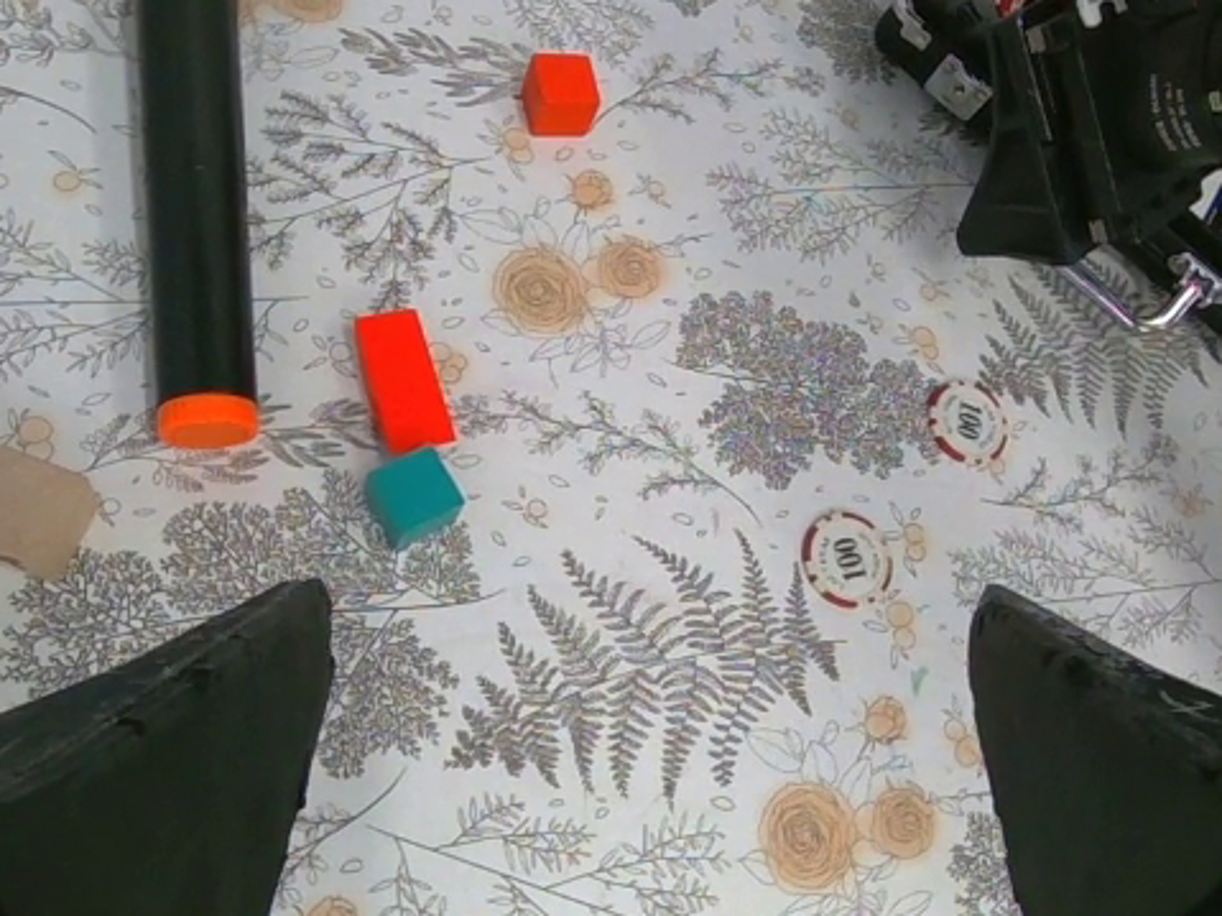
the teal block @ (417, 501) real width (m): 0.030
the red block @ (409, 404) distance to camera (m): 0.399
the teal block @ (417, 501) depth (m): 0.381
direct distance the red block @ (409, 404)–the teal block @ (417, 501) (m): 0.040
